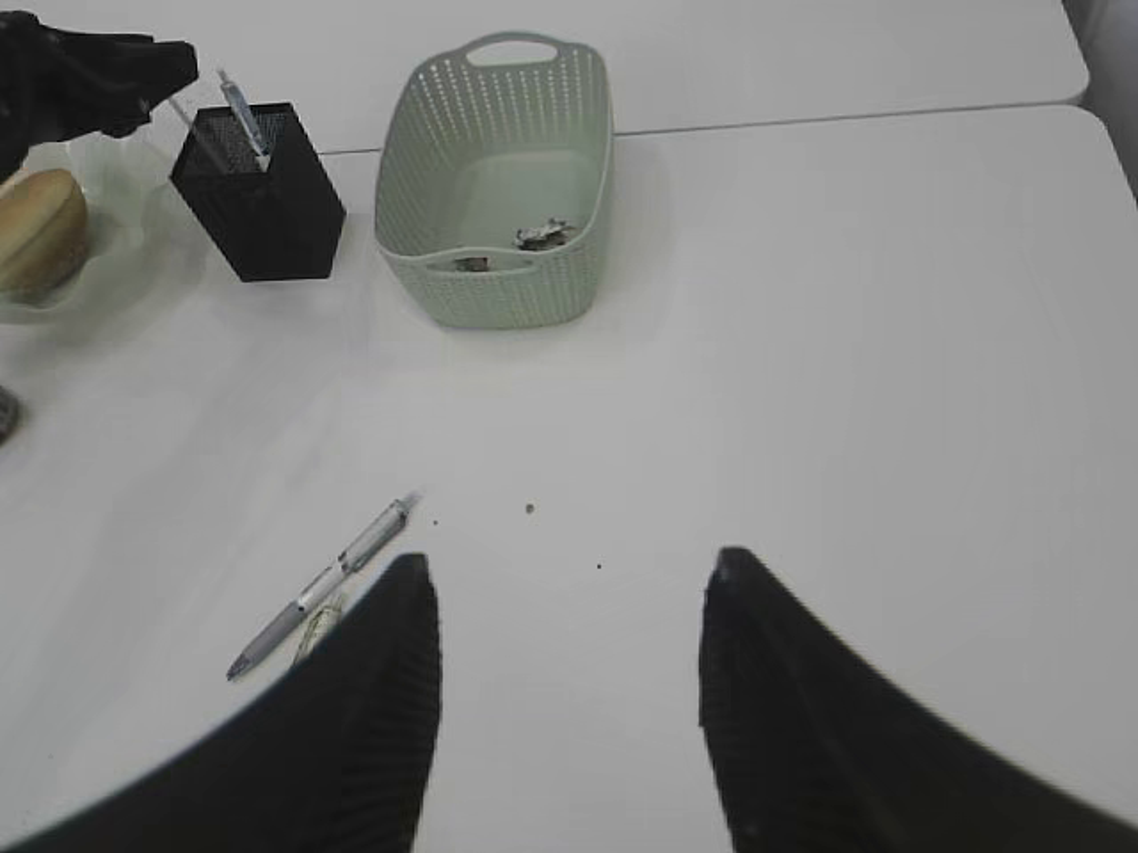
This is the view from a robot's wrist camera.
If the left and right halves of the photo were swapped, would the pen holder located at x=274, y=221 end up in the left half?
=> No
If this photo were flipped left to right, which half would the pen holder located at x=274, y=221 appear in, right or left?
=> Right
